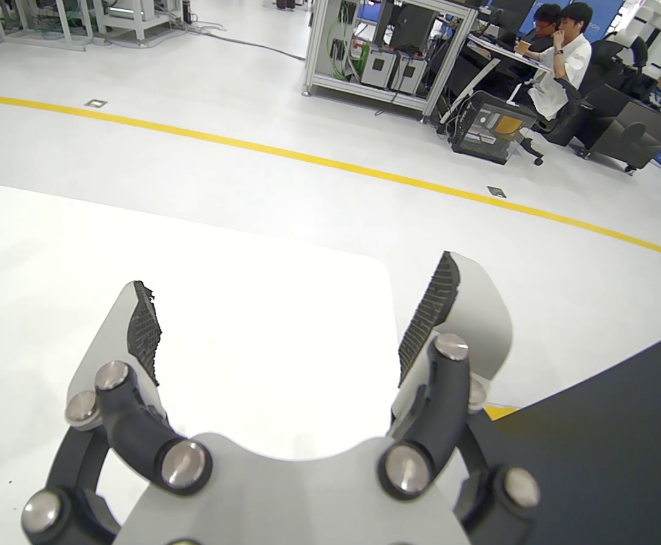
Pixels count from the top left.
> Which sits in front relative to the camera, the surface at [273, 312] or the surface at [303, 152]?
surface at [273, 312]
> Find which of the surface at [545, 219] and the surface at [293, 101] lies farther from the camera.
surface at [293, 101]
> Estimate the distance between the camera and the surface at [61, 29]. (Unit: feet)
8.6
